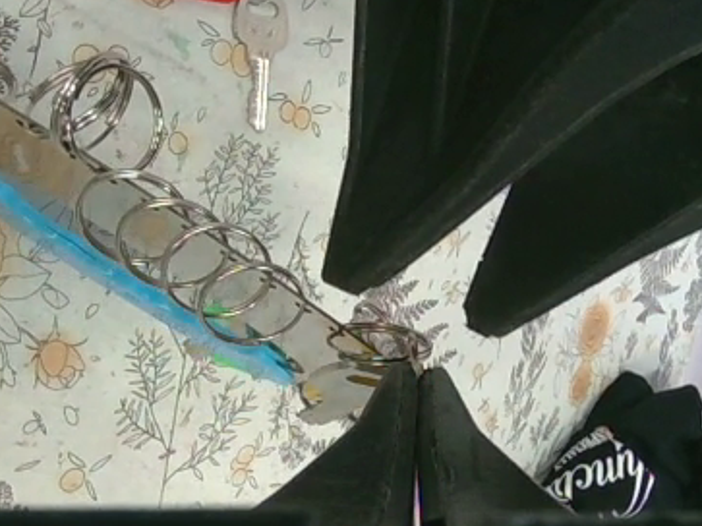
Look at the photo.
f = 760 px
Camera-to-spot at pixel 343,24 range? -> 330 mm
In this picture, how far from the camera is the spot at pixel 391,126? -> 151 mm
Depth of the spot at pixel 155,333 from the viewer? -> 300 mm
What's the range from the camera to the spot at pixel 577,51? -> 111 mm
